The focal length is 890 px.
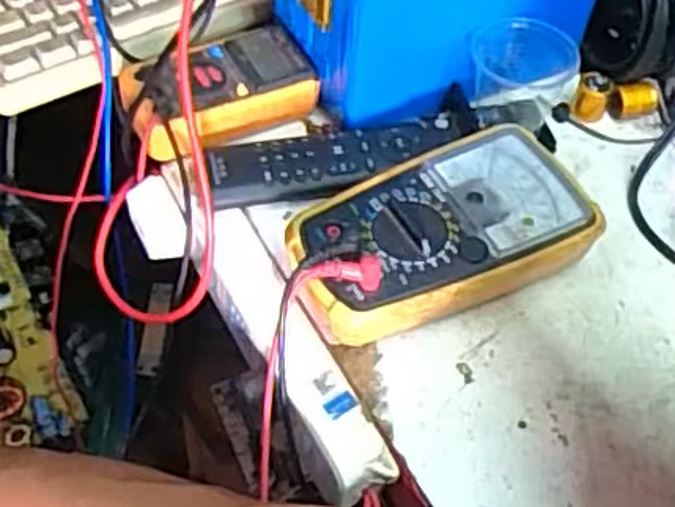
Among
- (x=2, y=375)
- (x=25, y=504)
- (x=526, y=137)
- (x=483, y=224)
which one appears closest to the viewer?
(x=25, y=504)

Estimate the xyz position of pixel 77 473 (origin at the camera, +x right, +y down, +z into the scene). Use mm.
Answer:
(-123, 103, 431)

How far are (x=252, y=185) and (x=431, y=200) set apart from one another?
0.343 ft

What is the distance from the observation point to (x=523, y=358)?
471 mm

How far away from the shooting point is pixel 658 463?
1.449 feet

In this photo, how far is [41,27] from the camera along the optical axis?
567 mm

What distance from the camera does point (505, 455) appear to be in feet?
1.44

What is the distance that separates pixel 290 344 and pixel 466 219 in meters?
0.11

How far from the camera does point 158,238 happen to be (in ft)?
1.74

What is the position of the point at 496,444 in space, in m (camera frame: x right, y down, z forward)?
(0.078, 0.094, 0.442)

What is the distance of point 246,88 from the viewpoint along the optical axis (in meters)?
0.54

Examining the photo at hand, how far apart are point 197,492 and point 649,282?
274 mm

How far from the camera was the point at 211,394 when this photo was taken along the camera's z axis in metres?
0.85

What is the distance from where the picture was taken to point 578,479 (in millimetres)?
434

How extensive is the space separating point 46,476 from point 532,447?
0.23m

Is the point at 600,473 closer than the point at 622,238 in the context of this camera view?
Yes

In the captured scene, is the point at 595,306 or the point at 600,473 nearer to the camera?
the point at 600,473

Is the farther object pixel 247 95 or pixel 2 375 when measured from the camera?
pixel 2 375

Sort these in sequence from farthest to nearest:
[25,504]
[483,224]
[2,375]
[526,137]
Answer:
[2,375] → [526,137] → [483,224] → [25,504]

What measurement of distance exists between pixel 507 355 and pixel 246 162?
0.18m

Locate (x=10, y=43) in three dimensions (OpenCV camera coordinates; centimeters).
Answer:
(-20.3, -13.0, 55.3)

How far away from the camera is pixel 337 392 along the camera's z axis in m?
0.46

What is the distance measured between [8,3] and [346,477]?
374 millimetres
